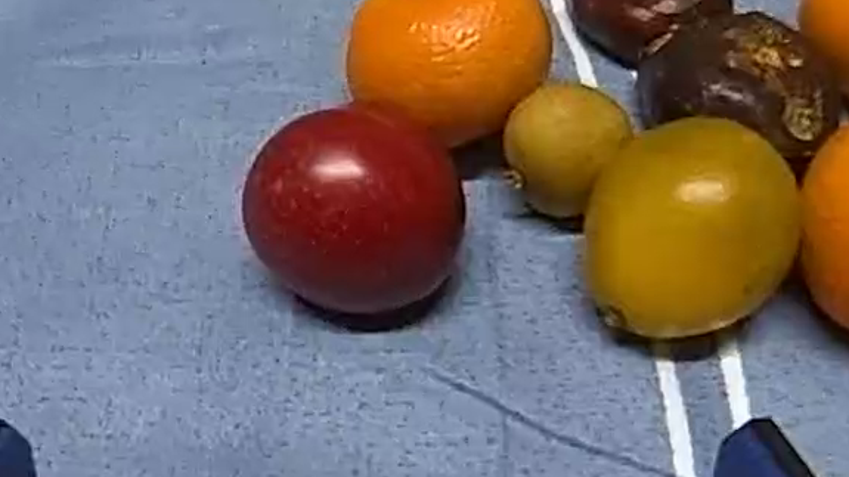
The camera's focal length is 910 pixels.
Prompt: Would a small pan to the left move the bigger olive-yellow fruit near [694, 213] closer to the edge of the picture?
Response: yes

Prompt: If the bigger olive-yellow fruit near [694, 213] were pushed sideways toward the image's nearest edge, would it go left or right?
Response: right

